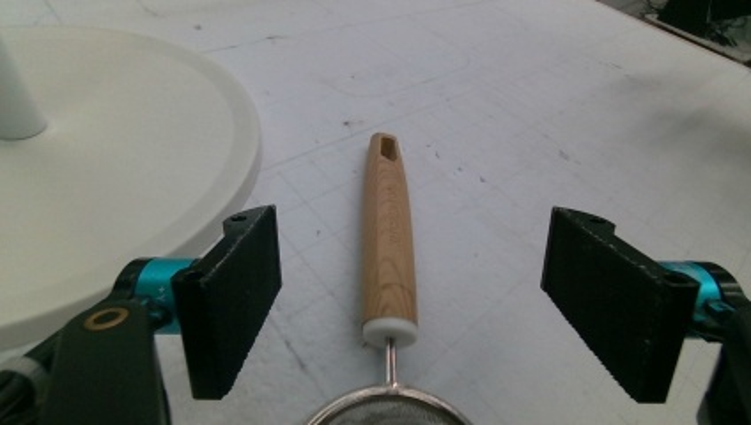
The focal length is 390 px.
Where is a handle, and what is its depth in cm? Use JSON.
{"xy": [390, 291], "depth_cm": 14.2}
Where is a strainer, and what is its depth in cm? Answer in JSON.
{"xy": [390, 402], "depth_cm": 12.5}
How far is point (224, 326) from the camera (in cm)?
7.3
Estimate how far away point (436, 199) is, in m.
0.210
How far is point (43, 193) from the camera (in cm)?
15.6
